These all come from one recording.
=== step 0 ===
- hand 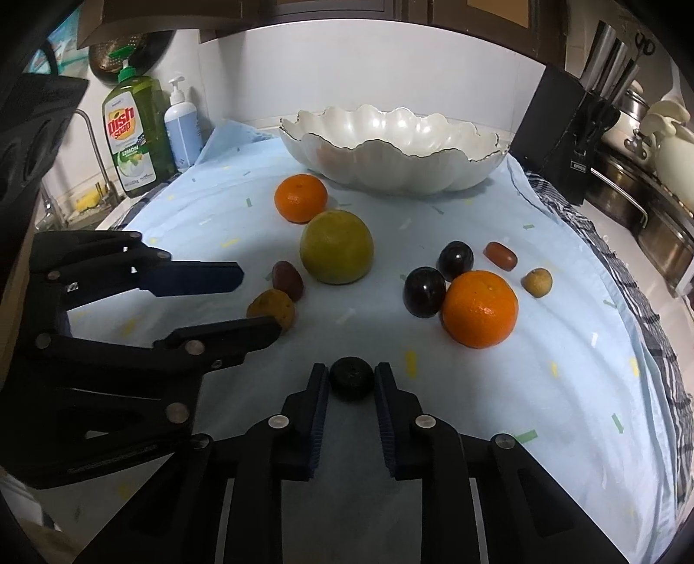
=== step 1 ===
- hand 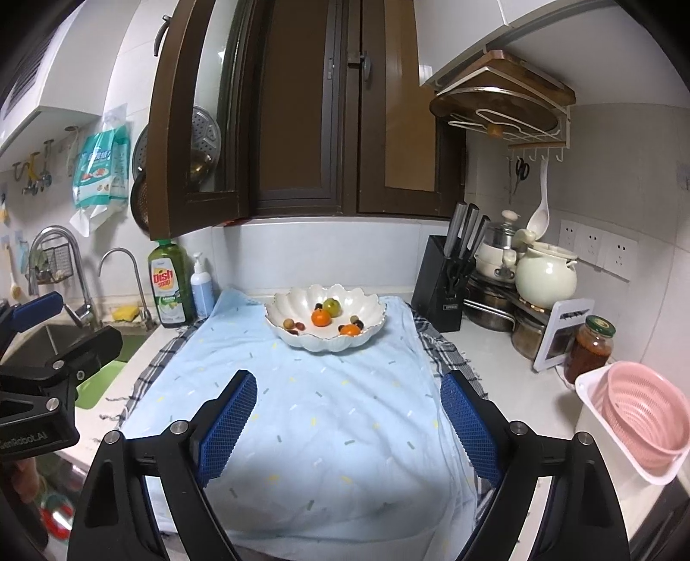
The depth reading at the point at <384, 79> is 23.7 inches.
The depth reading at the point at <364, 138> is 26.5 inches.
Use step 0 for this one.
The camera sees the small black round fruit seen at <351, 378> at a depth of 4.6 inches.
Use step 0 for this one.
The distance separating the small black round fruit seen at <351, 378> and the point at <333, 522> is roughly 2.6 inches.
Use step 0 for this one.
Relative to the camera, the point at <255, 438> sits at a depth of 2.7 inches.
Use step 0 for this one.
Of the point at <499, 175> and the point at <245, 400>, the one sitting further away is the point at <499, 175>.
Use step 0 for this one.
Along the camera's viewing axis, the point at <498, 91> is 13.3 inches out.
